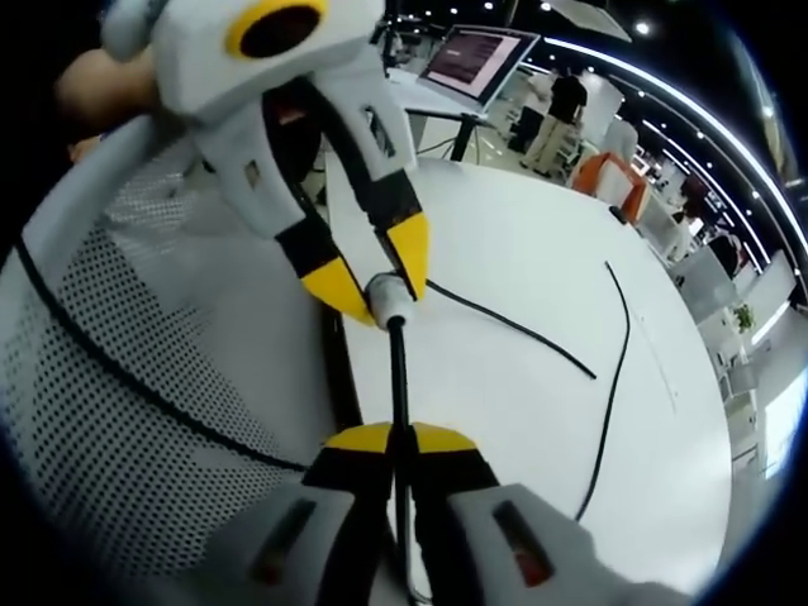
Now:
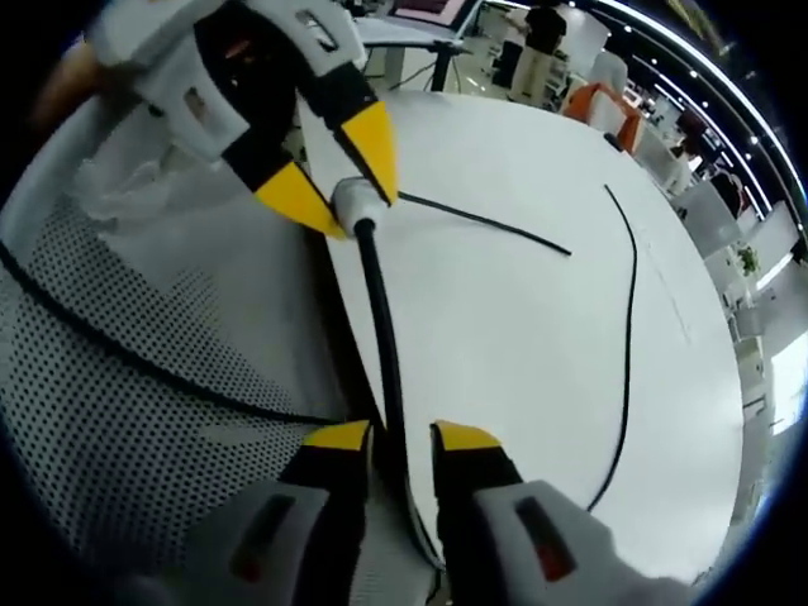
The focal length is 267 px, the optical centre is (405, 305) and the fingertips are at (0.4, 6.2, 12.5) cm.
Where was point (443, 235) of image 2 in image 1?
[457, 328]
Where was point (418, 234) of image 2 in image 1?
[436, 324]
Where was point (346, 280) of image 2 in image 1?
[358, 350]
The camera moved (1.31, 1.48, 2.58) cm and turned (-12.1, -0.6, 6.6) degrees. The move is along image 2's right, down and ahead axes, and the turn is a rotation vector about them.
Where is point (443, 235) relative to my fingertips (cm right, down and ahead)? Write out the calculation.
In image 1: (457, 328)
Lens distortion: too large to triangulate
Depth: about 28.1 cm
Right of the camera: about 4.2 cm
Down from the camera: about -7.6 cm
From the fingertips = (right, down, depth) - fingertips = (4.2, -7.6, 28.1) - (0.4, 6.2, 12.5) = (3.8, -13.8, 15.6) cm
If I closed now, would that point be between the fingertips? no
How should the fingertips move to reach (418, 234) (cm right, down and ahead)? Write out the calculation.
In image 1: (436, 324)
Lens distortion: too large to triangulate
Depth: about 27.6 cm
Right of the camera: about 1.4 cm
Down from the camera: about -7.5 cm
From the fingertips = (right, down, depth) - fingertips = (1.4, -7.5, 27.6) - (0.4, 6.2, 12.5) = (1.0, -13.7, 15.1) cm
If I closed now, would that point be between the fingertips? no
